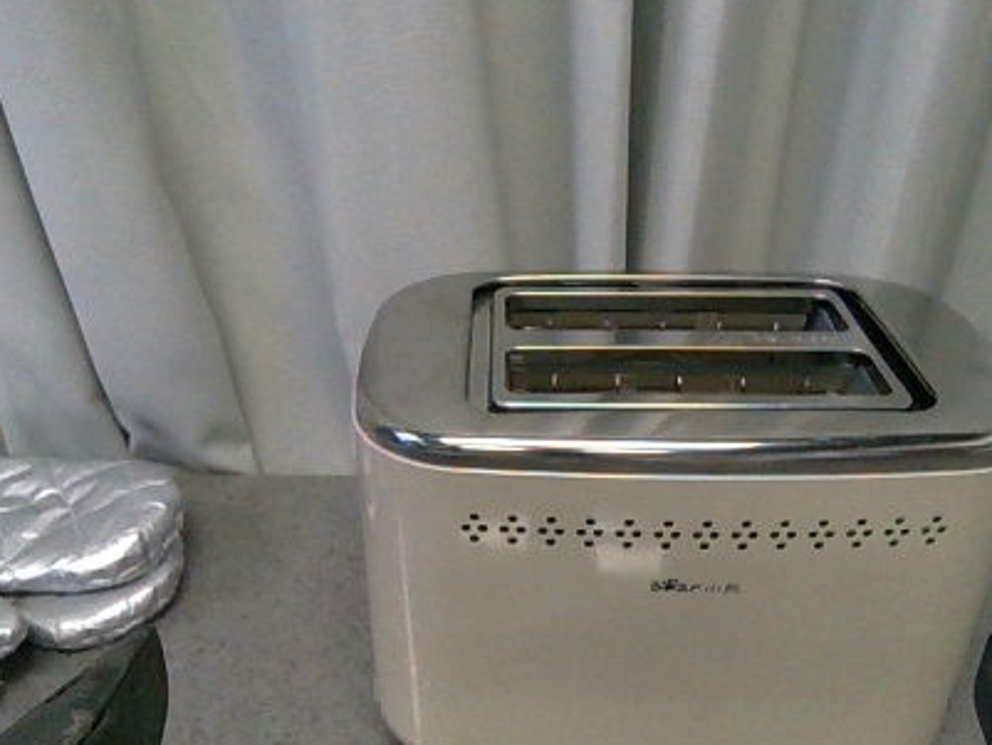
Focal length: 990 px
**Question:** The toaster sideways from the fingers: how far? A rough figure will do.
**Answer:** Right by 0.07 metres

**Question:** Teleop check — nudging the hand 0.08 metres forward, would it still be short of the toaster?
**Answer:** Yes

